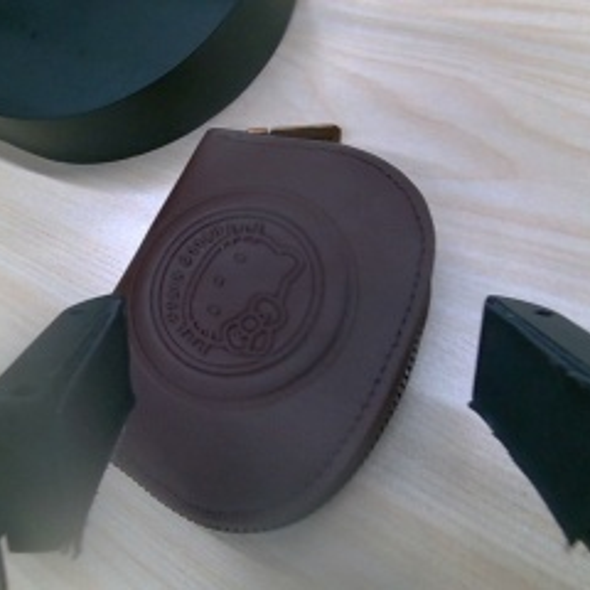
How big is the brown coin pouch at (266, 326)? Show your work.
Actual span ≈ 10.6 cm
Opposite edges: (174, 510), (355, 150)
Span in the image = √((355 - 174)² + (510 - 150)²) = 403 px
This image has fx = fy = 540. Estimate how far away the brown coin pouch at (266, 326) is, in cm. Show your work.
Depth = focal length × actual span / span in the image = 540 × 10.6 / 403 = 14.2 cm
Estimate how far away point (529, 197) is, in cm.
15.8
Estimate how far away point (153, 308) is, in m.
0.15
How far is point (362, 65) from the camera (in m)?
0.19
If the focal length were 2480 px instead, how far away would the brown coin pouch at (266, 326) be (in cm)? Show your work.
Depth = focal length × actual span / span in the image = 2480 × 10.6 / 403 = 65.2 cm
